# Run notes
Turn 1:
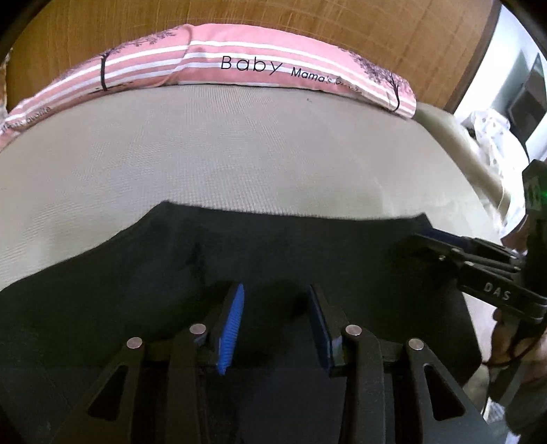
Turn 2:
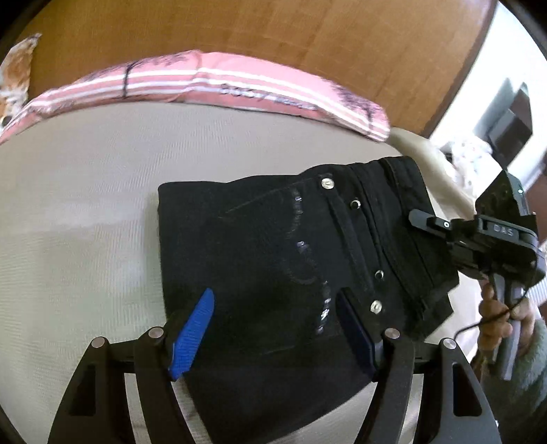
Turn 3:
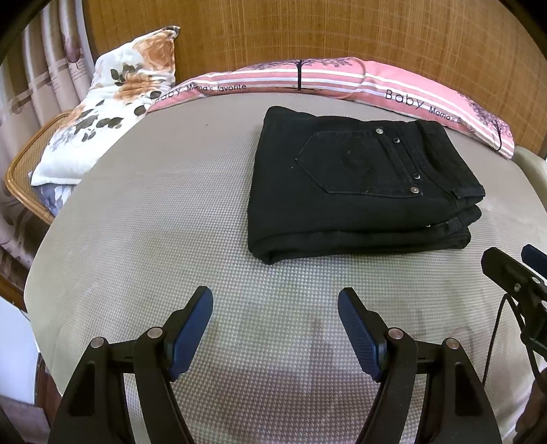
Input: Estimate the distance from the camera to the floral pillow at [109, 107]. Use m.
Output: 0.45 m.
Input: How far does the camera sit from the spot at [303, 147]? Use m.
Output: 0.25 m.
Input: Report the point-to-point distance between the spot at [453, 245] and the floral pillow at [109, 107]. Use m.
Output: 0.85 m.
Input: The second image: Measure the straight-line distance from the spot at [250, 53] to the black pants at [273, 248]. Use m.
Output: 0.54 m.
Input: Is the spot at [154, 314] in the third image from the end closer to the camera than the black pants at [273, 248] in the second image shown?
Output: Yes.
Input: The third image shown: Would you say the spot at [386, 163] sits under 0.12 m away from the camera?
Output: No.
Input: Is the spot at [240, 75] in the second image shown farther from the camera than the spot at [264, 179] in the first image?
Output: Yes.
